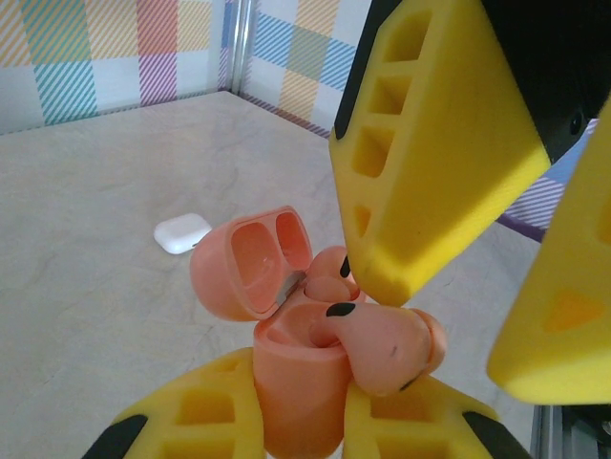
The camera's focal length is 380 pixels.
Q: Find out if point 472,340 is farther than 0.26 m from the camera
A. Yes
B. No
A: A.
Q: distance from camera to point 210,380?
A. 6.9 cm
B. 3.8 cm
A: A.
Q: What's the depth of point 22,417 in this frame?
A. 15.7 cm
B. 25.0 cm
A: B.
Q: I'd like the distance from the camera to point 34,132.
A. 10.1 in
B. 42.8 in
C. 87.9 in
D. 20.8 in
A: D.
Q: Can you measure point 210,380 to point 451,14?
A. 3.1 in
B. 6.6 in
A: A.
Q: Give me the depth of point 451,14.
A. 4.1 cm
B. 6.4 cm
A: B.
